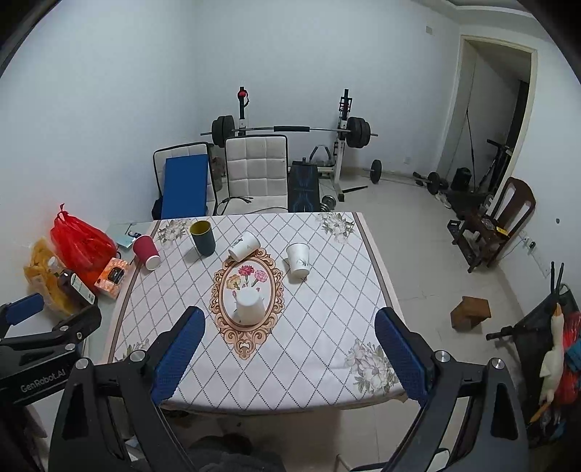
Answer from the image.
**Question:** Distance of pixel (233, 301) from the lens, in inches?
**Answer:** 21.0 in.

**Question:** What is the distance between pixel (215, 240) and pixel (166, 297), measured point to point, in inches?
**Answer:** 9.7 in.

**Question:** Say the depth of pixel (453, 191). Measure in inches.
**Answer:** 95.1 in.

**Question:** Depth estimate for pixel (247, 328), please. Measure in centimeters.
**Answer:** 48.2 cm.

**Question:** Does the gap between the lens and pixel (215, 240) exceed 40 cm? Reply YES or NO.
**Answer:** YES.

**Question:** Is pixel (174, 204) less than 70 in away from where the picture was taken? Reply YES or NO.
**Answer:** YES.

